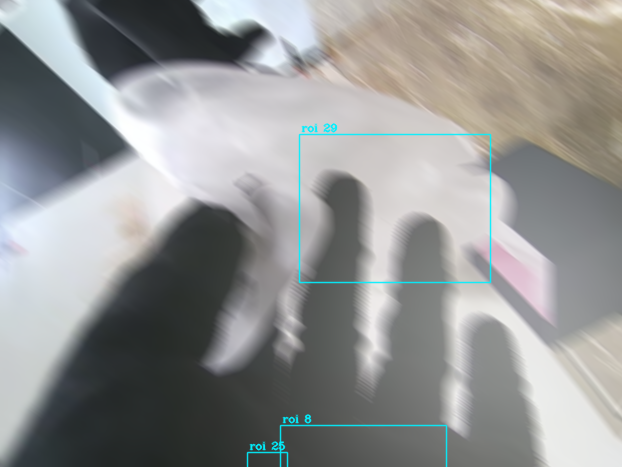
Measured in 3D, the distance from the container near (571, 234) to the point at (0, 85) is 330.6 centimetres.
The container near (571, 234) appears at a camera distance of 24.7 centimetres.
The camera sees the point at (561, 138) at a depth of 28.8 centimetres.
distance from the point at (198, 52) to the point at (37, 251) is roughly 147.8 centimetres
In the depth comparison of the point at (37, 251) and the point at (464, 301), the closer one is the point at (464, 301).
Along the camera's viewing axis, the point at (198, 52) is 16.3 centimetres out.
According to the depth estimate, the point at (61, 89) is 268.5 centimetres from the camera.
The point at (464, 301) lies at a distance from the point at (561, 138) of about 38.3 centimetres.
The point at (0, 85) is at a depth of 235.3 centimetres.
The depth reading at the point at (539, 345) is 54.4 centimetres.
